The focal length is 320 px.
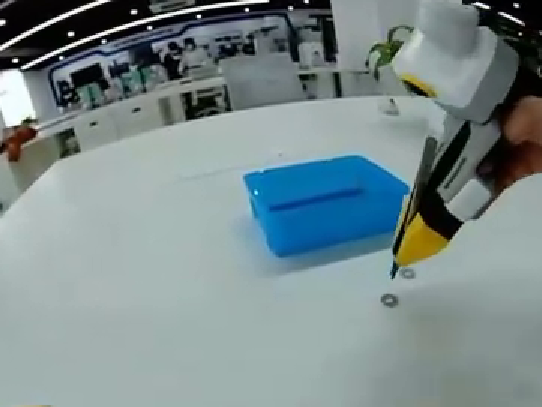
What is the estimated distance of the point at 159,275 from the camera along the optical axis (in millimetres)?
320

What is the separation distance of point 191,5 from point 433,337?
6061 millimetres

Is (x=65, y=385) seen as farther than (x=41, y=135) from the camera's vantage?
No

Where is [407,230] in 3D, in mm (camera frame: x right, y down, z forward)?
(106, 17, 229)

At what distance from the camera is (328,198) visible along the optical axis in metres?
0.428

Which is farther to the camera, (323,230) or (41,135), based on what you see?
(41,135)

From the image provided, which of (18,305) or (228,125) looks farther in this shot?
(228,125)

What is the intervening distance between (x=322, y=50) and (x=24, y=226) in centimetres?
351.3

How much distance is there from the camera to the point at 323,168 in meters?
0.423

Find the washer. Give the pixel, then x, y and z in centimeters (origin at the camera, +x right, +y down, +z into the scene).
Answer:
[389,302], at (10.7, 8.2, 25.7)

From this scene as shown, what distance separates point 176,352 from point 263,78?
1.745 meters

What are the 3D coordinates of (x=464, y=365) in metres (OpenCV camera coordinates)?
(0.156, 0.112, 0.188)

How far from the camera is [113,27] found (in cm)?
463.7

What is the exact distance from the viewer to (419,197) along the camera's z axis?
227 millimetres

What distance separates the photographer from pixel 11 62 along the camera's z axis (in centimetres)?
418.2

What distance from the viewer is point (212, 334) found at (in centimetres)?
24.2

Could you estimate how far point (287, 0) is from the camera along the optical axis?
5.054m

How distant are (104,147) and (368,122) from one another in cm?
84.1
